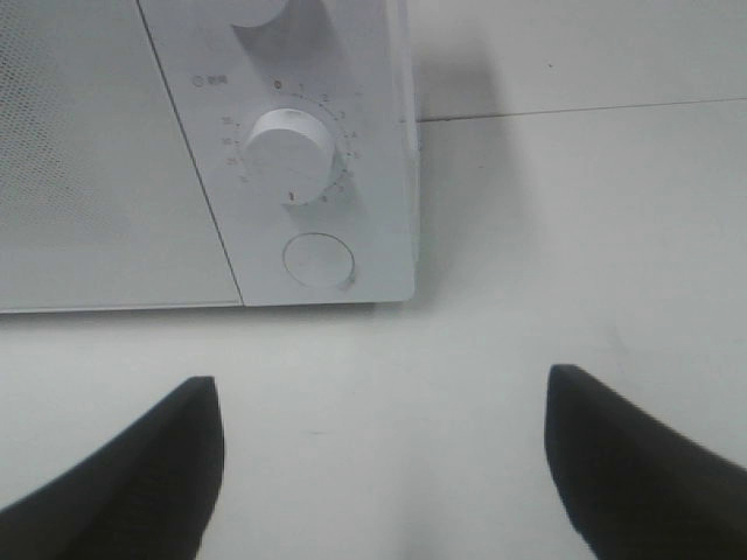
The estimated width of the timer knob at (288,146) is 3.7 cm.
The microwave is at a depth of 25.8 cm.
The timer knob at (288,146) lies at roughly 23.5 cm from the camera.
